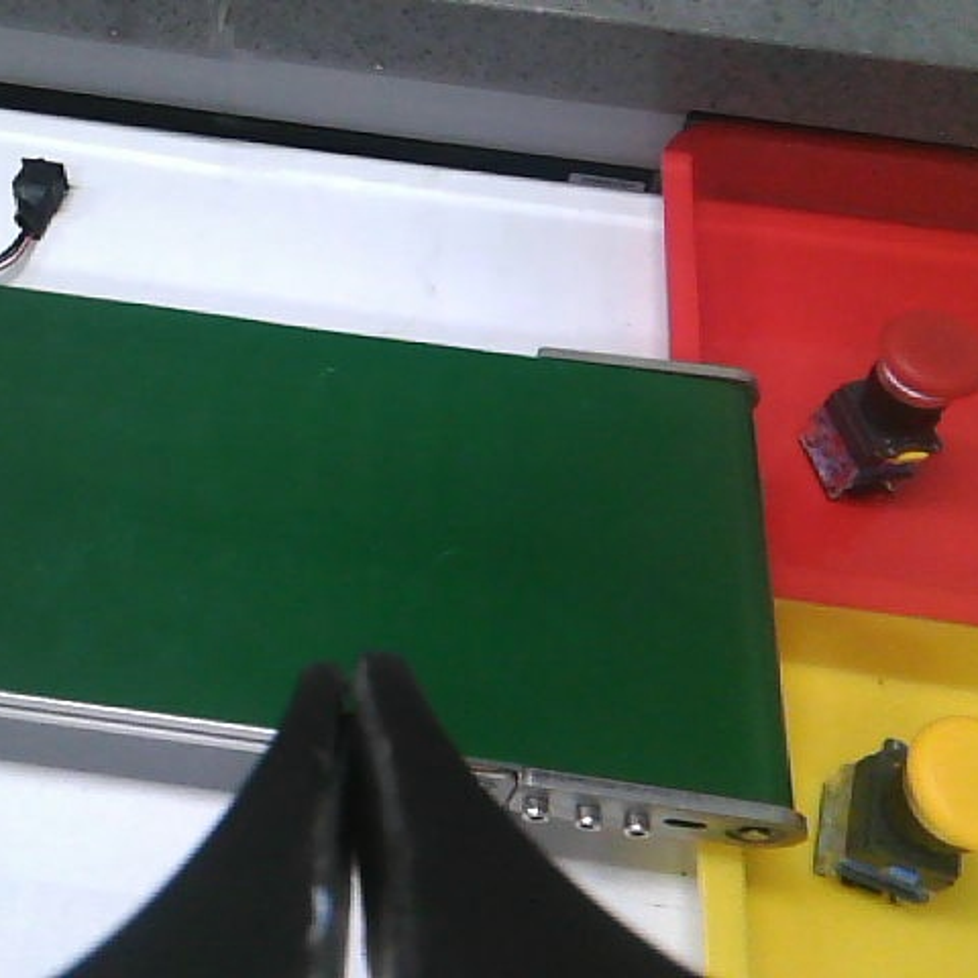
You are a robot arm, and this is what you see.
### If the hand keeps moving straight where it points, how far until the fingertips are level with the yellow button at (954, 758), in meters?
0.133 m

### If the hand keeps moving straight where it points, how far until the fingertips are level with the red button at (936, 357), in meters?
0.237 m

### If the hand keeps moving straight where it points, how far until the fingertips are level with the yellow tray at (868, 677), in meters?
0.208 m

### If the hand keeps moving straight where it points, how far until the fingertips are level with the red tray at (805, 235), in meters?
0.390 m

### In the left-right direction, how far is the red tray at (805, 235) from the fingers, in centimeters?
22.0 cm to the right

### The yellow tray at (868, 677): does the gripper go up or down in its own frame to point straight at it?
down

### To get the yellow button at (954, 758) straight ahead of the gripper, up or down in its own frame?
down

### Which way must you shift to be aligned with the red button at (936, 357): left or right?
right

